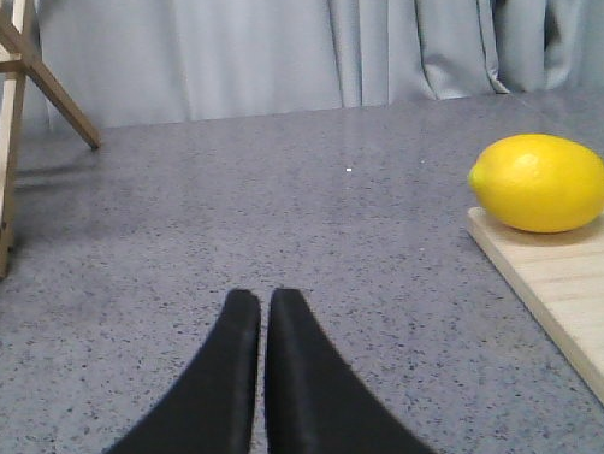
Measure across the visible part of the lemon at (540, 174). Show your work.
Real size ≈ 6.2 cm
Opposite edges: (540, 134), (540, 231)
Size in the image = 231 - 134 = 97 px
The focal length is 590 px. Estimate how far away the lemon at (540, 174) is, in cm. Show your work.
Depth = focal length * real size / size in the image = 590 * 6.2 / 97 = 37.7 cm
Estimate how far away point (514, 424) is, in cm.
27.8
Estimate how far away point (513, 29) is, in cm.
71.6
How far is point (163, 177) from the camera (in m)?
0.599
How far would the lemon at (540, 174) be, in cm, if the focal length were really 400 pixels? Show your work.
Depth = focal length * real size / size in the image = 400 * 6.2 / 97 = 25.6 cm
